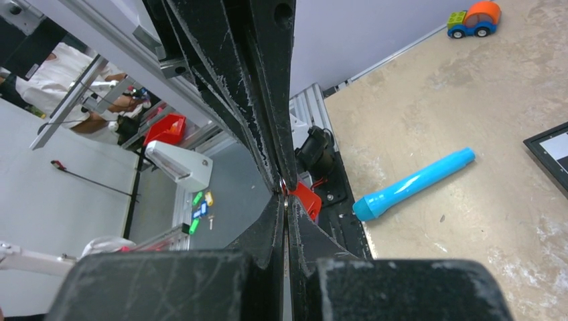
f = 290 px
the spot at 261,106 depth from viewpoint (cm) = 13.0
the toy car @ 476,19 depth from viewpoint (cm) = 61.6
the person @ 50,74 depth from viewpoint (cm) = 140.8
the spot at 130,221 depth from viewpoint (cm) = 270.0
